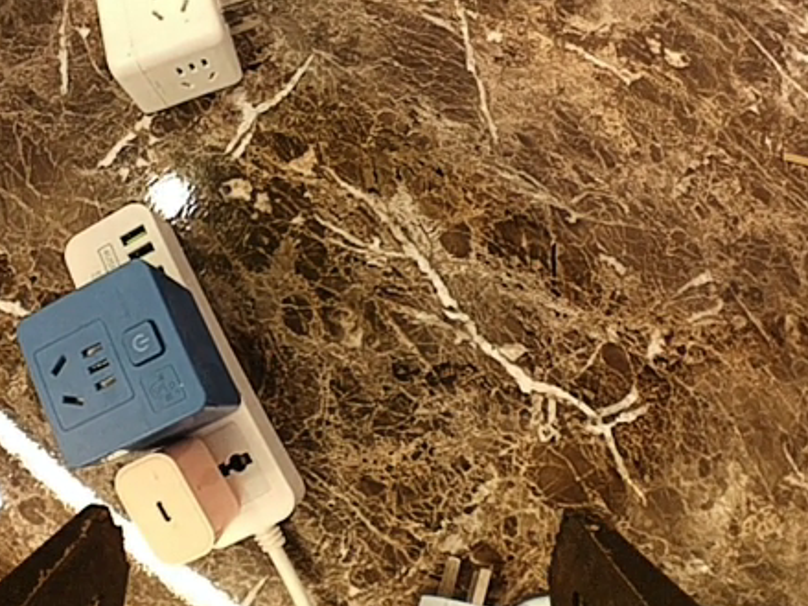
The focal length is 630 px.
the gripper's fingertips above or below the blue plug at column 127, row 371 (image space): below
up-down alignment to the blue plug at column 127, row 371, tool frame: down by 5 centimeters
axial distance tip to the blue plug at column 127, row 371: 10 centimeters
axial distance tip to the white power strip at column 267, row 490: 11 centimeters
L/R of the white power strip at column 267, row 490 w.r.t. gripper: left
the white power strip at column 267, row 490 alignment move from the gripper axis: left by 3 centimeters and down by 12 centimeters
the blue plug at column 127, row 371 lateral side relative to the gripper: left
